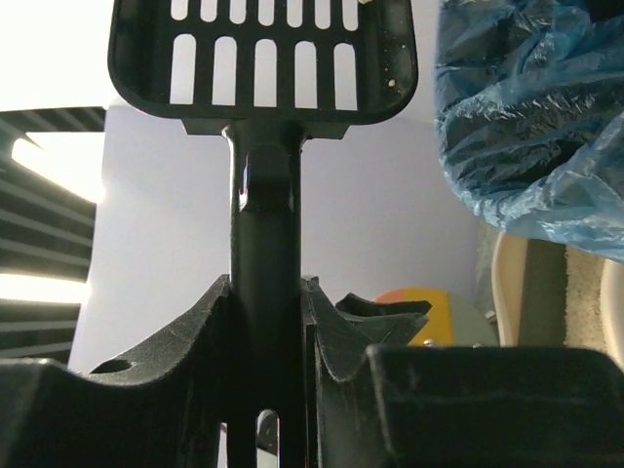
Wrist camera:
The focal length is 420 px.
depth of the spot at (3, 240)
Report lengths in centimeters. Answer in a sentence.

The spot at (3, 240) sits 253.7 centimetres from the camera.

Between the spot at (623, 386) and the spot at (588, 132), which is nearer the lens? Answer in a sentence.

When the spot at (588, 132) and the spot at (623, 386) are compared by distance to the camera, the closer is the spot at (623, 386).

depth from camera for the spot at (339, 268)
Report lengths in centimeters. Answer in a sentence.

The distance between the camera and the spot at (339, 268) comes out to 94.6 centimetres.

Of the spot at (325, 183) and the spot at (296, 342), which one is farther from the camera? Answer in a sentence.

Between the spot at (296, 342) and the spot at (325, 183), the more distant from the lens is the spot at (325, 183).

